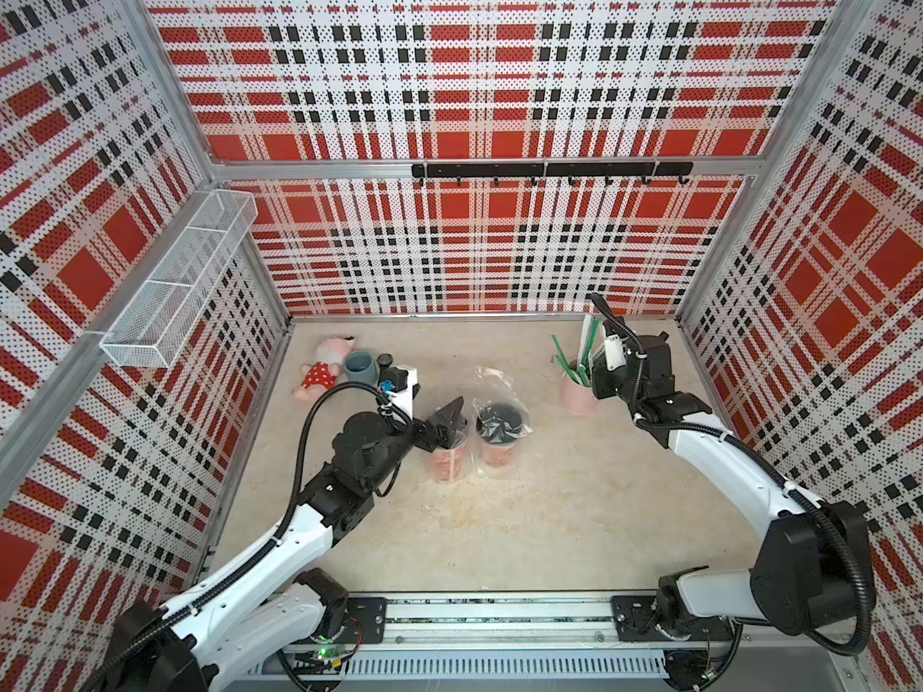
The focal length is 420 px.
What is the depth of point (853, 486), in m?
0.734
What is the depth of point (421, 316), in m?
1.283
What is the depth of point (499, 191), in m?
0.983
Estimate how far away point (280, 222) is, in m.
1.035
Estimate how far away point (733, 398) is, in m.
1.055
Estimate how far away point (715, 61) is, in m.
0.778
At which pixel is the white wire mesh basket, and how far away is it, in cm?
(178, 279), 77.5 cm
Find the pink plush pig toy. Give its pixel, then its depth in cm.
(318, 378), 102.0 cm
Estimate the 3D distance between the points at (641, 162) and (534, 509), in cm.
77.4
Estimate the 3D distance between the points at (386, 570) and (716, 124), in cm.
110.7
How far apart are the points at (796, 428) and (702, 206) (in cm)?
53.3
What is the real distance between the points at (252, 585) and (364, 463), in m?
0.181
